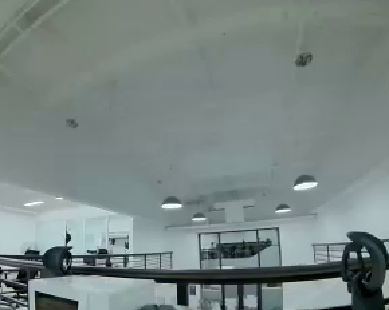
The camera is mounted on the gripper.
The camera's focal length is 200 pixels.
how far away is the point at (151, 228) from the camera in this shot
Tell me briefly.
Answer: 6.60 meters from the camera.
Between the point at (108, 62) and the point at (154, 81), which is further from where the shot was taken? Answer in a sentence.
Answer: The point at (154, 81) is the farther one.
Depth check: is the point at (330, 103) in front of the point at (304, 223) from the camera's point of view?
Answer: Yes.
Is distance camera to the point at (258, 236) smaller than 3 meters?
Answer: No.
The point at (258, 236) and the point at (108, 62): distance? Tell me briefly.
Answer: 6.81 meters
